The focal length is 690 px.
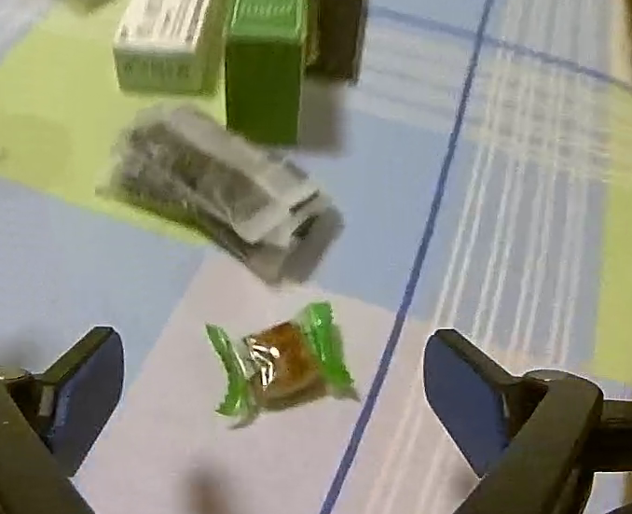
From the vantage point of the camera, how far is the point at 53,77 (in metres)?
0.321

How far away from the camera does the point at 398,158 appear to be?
0.303 meters

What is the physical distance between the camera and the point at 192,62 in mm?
303

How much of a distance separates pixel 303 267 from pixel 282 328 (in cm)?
4.2

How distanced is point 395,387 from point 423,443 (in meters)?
0.023

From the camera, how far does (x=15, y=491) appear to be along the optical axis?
0.220 feet

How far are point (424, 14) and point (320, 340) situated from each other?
8.59 inches

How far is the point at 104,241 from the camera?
0.266 metres

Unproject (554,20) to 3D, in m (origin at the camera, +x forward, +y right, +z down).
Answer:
(0.374, 0.141, -0.134)

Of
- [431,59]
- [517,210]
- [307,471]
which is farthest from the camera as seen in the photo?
[431,59]

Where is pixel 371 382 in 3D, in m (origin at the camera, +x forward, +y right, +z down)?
(0.240, 0.019, 0.043)

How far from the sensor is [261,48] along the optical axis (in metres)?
0.262

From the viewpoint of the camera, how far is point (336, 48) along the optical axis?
0.333 meters

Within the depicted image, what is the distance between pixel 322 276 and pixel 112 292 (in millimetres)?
79

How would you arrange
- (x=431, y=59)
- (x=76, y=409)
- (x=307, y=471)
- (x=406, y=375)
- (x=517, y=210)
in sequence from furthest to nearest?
(x=431, y=59) > (x=517, y=210) > (x=406, y=375) > (x=307, y=471) > (x=76, y=409)

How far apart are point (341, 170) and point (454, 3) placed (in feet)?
0.489

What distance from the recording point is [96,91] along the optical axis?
0.315 meters

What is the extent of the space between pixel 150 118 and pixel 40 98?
74 mm

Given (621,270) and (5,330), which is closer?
(5,330)

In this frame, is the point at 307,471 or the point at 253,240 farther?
the point at 253,240

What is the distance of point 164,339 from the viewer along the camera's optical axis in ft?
0.796

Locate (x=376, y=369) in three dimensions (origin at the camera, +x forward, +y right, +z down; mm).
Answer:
(242, 21, 40)

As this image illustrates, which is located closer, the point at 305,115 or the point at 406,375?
the point at 406,375
